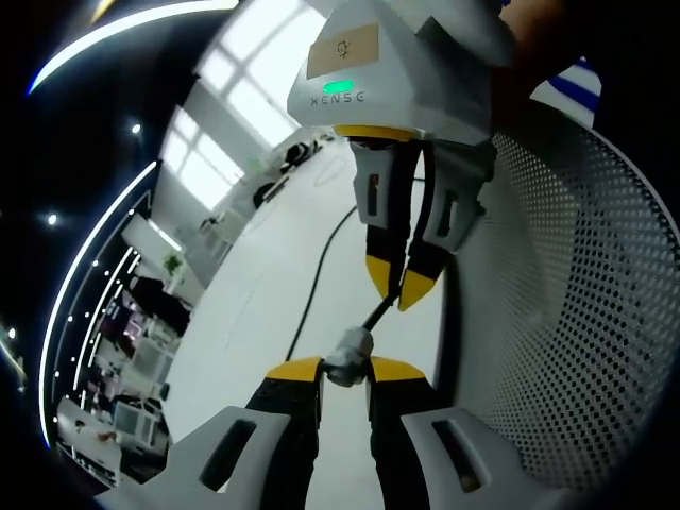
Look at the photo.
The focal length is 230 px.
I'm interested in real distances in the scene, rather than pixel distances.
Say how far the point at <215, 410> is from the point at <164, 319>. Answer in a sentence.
The Euclidean distance from the point at <215, 410> to the point at <164, 319> measures 98.3 in.

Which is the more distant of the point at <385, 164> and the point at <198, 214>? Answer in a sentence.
Given the point at <385, 164> and the point at <198, 214>, the farther one from the lens is the point at <198, 214>.

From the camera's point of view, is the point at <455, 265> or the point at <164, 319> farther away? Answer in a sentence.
Between the point at <164, 319> and the point at <455, 265>, the one lying at greater depth is the point at <164, 319>.

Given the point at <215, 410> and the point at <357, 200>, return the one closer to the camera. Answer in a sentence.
Between the point at <357, 200> and the point at <215, 410>, the nearer to the camera turns out to be the point at <357, 200>.

